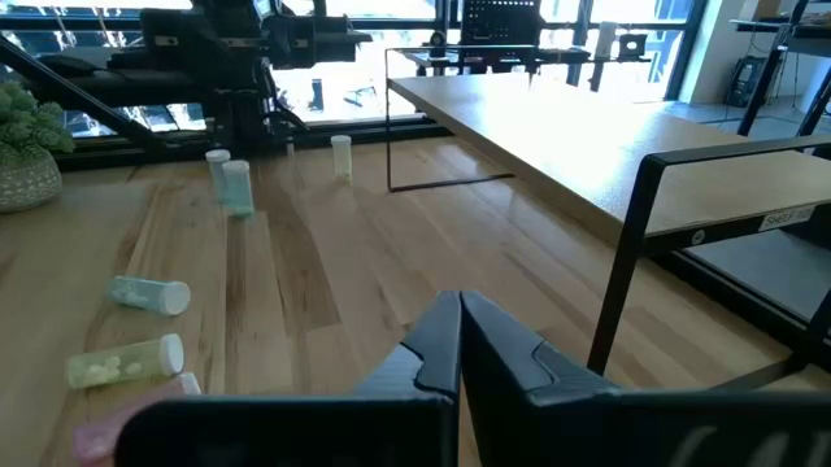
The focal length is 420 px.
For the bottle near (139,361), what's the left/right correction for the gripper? I'd say 0.205 m left.
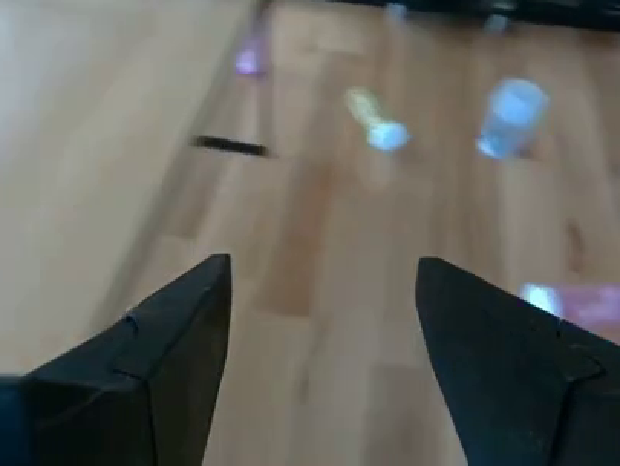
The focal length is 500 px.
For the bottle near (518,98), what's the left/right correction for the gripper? I'd say 0.160 m right.
